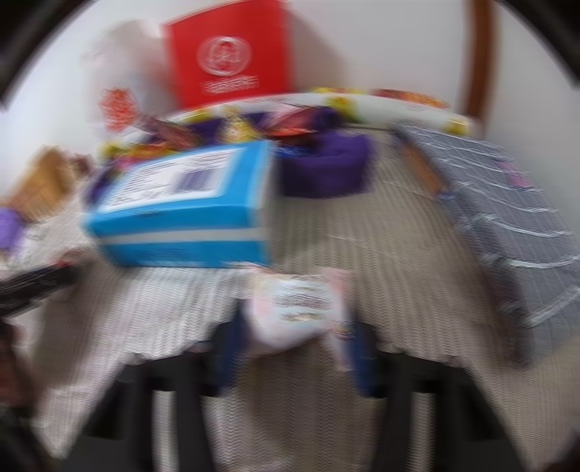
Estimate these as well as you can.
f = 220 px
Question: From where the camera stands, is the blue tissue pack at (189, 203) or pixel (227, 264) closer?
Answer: Going with the blue tissue pack at (189, 203).

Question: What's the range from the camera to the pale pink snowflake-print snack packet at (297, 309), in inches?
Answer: 3.8 inches from the camera.

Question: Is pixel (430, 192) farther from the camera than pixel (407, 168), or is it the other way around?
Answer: It would be pixel (407, 168).

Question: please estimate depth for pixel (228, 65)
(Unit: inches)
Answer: About 11.7 inches.

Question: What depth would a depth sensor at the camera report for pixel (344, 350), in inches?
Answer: 3.6 inches.

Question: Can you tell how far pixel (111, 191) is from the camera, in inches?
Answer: About 5.4 inches from the camera.

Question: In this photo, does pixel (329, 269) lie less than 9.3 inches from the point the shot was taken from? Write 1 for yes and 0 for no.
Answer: 1

